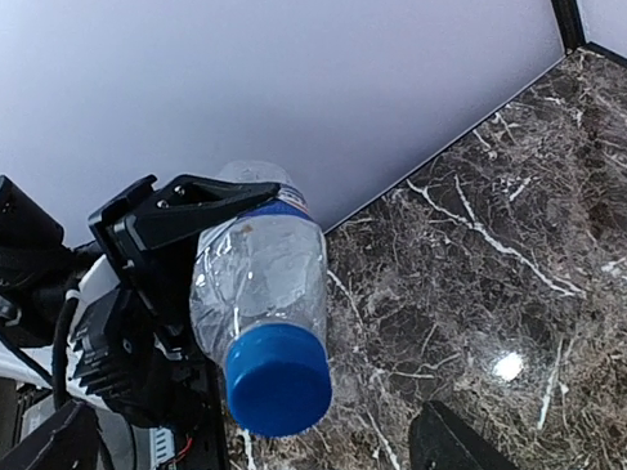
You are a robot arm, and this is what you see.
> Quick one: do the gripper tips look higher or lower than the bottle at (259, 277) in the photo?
lower
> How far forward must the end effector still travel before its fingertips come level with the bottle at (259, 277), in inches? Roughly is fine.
3
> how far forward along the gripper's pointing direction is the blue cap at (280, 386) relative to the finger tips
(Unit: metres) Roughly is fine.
0.02
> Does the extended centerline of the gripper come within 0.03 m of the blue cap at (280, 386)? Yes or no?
yes
